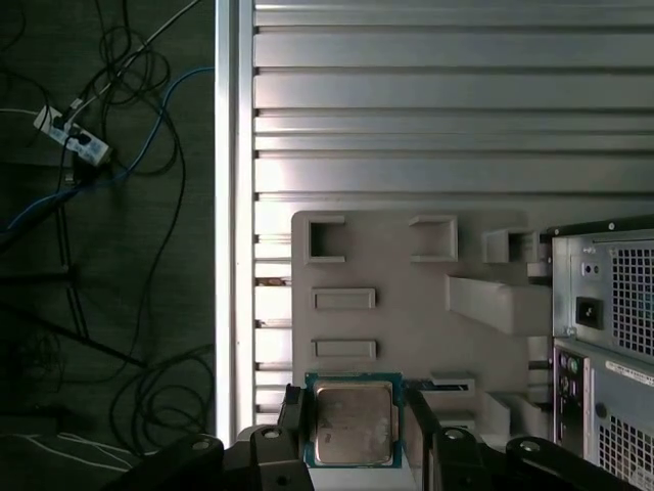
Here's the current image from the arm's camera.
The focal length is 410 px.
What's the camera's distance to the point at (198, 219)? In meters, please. Around 1.224 m.
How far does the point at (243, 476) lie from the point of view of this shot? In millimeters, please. It's about 102 mm away.
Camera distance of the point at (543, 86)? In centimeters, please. The point at (543, 86) sits about 38.1 cm away.
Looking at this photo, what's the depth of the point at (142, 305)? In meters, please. 1.221 m or so.
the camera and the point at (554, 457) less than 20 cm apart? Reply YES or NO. YES
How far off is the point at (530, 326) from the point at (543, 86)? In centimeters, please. roughly 26.4 cm
